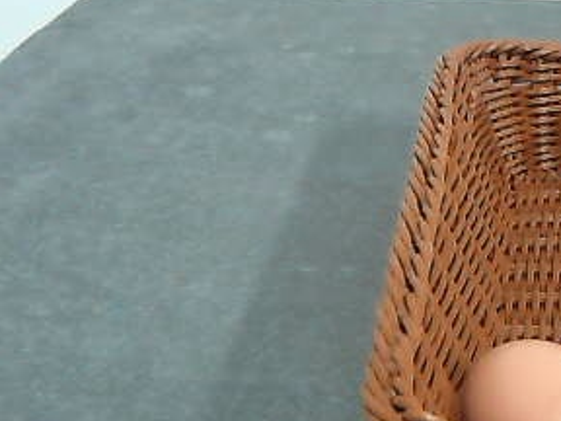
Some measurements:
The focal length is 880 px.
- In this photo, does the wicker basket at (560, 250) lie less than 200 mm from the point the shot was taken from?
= no
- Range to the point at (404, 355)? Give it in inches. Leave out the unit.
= 9.0
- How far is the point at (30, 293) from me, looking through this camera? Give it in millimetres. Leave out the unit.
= 373
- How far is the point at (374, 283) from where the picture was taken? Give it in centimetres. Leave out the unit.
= 36.5
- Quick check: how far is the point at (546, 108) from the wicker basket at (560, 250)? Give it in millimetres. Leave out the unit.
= 97
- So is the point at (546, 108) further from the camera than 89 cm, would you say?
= no
